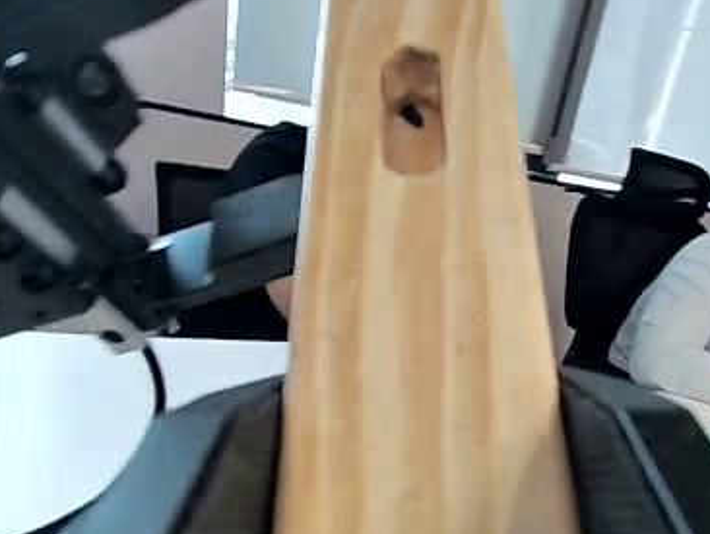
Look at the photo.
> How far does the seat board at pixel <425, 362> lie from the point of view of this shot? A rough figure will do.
86 millimetres
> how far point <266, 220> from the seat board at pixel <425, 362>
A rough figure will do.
86 millimetres
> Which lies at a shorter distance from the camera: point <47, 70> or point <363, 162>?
point <363, 162>
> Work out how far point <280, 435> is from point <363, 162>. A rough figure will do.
49 millimetres
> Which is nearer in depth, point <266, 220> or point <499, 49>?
point <499, 49>
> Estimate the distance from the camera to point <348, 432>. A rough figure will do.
81 millimetres
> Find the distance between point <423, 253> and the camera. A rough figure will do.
96 millimetres
